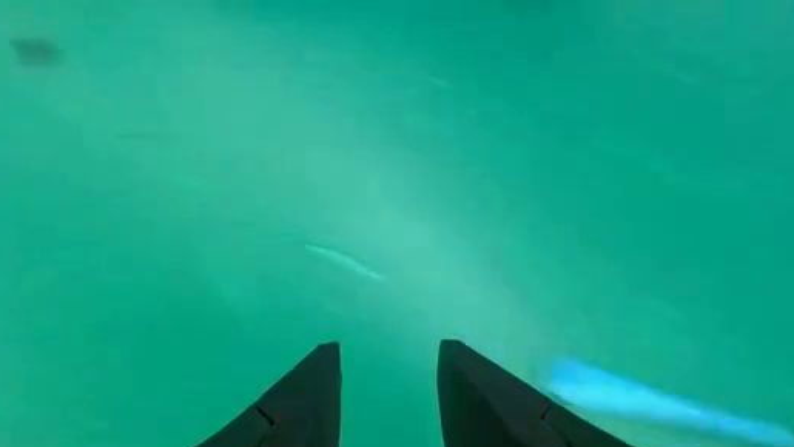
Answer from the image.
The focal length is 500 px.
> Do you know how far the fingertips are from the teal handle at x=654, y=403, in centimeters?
It measures 17.0 centimetres.
